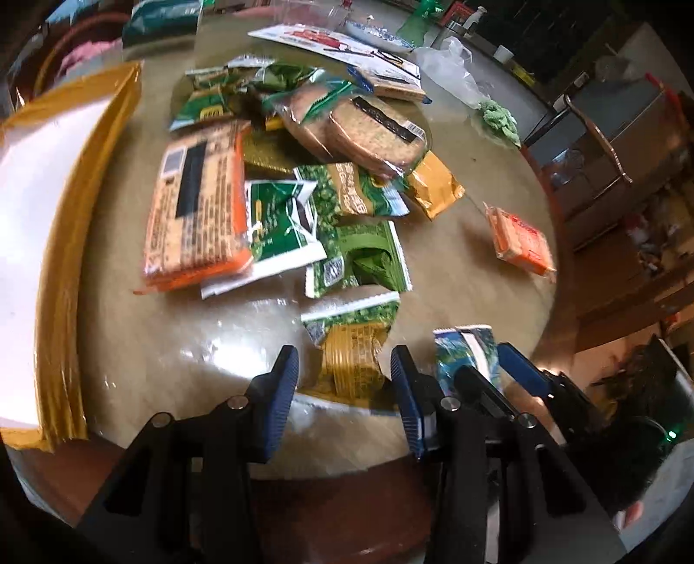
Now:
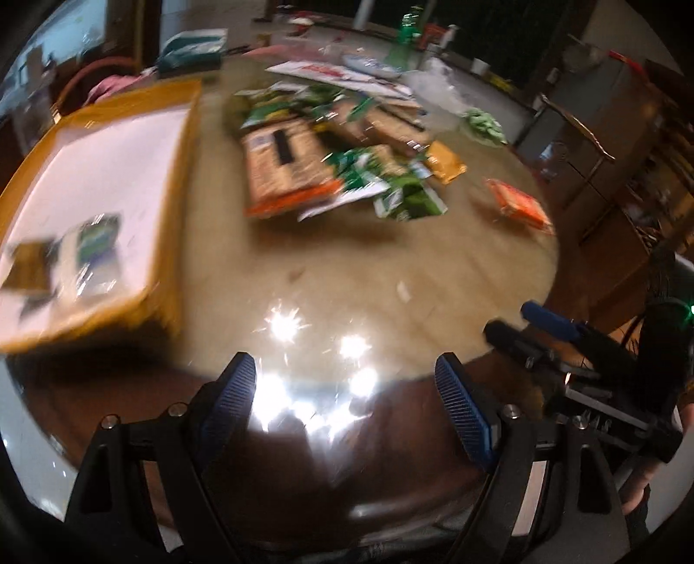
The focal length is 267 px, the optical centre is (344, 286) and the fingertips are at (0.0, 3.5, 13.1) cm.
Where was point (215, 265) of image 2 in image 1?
[127, 329]
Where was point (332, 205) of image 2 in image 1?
[243, 281]
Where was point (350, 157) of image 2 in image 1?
[290, 186]
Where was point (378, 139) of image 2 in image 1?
[343, 152]
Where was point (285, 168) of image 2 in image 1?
[180, 224]
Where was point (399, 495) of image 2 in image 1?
out of view
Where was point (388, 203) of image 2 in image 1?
[323, 278]
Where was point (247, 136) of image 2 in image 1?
[169, 146]
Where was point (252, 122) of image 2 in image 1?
[181, 123]
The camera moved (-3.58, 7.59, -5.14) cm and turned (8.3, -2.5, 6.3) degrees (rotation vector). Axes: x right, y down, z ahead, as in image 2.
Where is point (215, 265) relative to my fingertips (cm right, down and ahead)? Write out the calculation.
In image 1: (127, 329)
Lens distortion: too large to triangulate
Estimated depth ≈ 17.8 cm
Right of the camera ≈ -9.4 cm
Down from the camera ≈ -1.5 cm
Offset = (right, down, depth) − fingertips = (-9.4, -1.5, 17.8) − (0.0, 3.5, 13.1) = (-9.4, -5.0, 4.7) cm
If I closed now, would that point be between the fingertips? no
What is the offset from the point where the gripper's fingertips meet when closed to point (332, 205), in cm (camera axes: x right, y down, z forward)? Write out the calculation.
In image 1: (243, 281)
Lens distortion: small
Corrected for the turn = (243, 281) rotated by (-8.3, 2.5, -6.3) degrees = (257, 330)
Disparity in y = 330 − 205 = 125 px
Pixels from centre = 330 − 286 = 44 px
Depth = (focal length × move down − pixels from centre × move ahead) / disparity = (267 × 7.59 − 44 × (-5.14)) / 125 = (2026.53 − (-226.16)) / 125 = 2252.69 / 125 = 18.0 cm
Right of the camera = (x − centre x) × depth / focal length = (332 − 344) × 18.0 / 267 = -0.8 cm
Down from the camera = (y − centre y) × depth / focal length = (205 − 286) × 18.0 / 267 = -5.5 cm
Offset = (right, down, depth) − fingertips = (-0.8, -5.5, 18.0) − (0.0, 3.5, 13.1) = (-0.8, -9.0, 4.9) cm
If I closed now, would that point be between the fingertips? no
